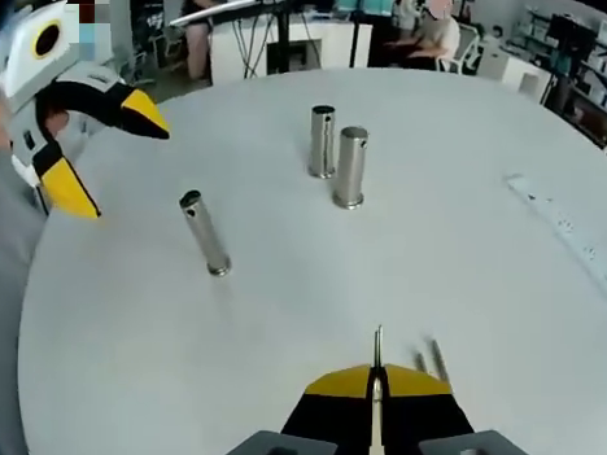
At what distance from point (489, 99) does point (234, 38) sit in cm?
164.4

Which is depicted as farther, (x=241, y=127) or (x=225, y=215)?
(x=241, y=127)

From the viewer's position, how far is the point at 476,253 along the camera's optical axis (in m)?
0.187

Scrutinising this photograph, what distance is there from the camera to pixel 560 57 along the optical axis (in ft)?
5.595

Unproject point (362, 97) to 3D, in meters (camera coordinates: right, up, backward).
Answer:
(0.087, 0.213, -0.408)

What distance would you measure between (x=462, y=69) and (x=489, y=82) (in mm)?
1845

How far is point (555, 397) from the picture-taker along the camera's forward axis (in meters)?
0.097

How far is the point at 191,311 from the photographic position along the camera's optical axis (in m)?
0.168

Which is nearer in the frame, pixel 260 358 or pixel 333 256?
pixel 260 358

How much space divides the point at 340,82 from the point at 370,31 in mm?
1742

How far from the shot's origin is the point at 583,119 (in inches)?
97.93

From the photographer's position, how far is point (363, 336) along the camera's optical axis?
151mm

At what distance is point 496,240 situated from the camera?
19.5cm

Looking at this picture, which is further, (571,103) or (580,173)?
(571,103)

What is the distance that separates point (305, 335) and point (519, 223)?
0.740ft

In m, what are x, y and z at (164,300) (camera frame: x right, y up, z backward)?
(-0.102, -0.048, -0.173)

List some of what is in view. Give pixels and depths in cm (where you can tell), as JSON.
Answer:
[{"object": "lone metal pin", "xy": [205, 235], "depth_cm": 16.0}, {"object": "counter", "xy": [477, 265], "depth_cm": 18.0}, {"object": "cotter pin", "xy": [376, 345]}]

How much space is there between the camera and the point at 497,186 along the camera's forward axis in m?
0.249
